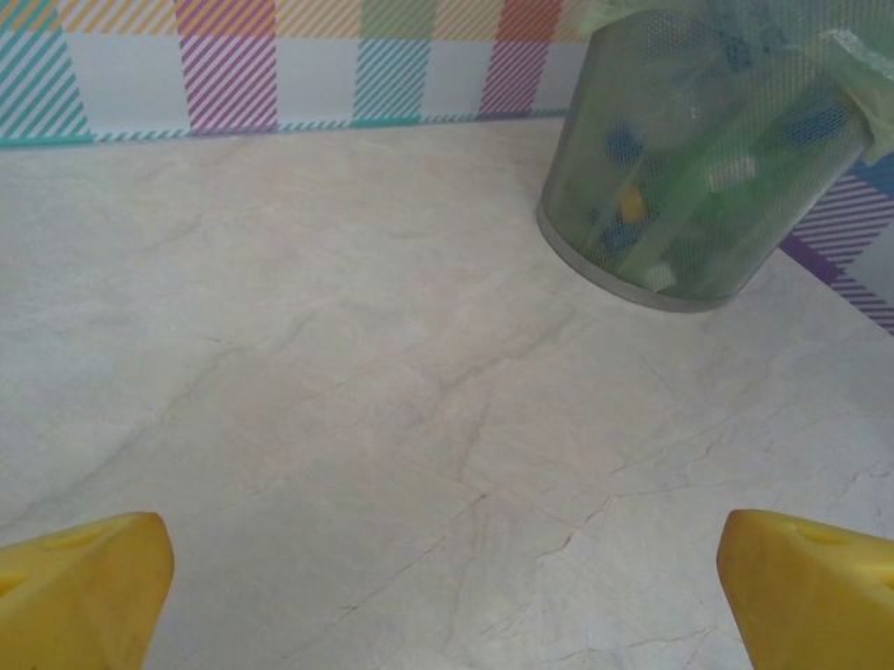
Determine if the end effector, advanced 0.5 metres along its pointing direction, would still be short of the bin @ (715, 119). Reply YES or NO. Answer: NO
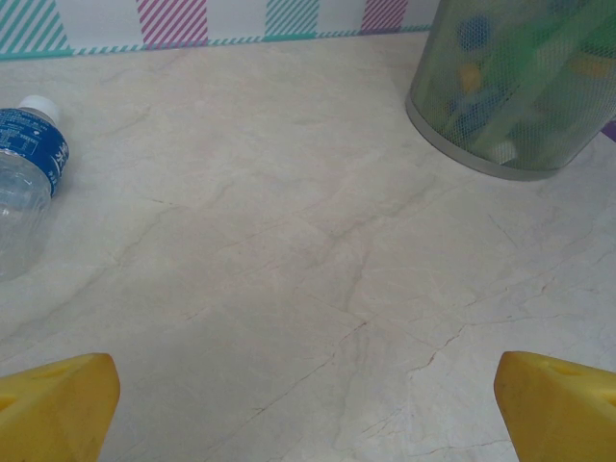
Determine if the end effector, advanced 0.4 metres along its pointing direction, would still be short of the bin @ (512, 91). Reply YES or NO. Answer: NO
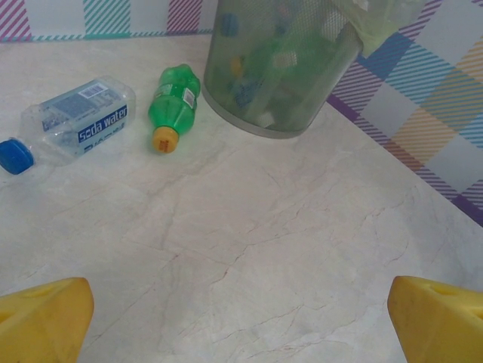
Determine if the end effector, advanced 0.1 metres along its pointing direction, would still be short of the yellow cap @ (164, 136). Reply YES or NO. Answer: YES
